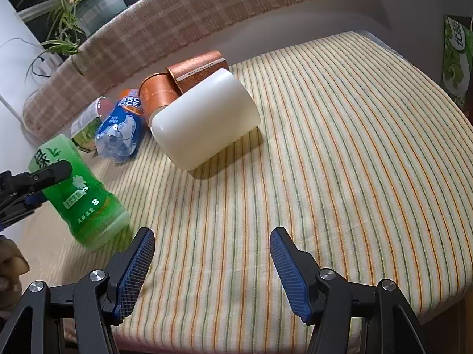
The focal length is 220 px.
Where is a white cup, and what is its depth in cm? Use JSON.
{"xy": [217, 111], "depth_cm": 19.4}
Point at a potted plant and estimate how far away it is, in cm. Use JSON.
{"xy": [90, 0], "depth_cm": 36.1}
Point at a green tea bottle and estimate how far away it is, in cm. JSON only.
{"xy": [92, 213], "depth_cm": 18.5}
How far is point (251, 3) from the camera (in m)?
0.308
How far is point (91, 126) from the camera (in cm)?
34.3
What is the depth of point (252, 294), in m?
0.137
